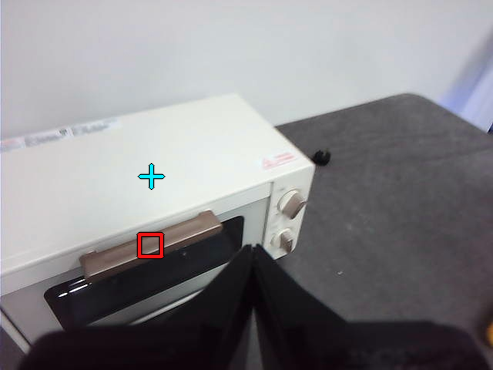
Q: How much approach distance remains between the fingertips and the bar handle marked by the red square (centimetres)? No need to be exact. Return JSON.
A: {"value_cm": 19}
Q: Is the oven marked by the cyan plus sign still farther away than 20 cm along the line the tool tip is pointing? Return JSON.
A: {"value": true}
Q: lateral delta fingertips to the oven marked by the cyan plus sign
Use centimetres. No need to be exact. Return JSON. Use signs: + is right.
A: {"right_cm": -11}
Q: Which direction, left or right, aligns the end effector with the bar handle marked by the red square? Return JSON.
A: {"value": "left"}
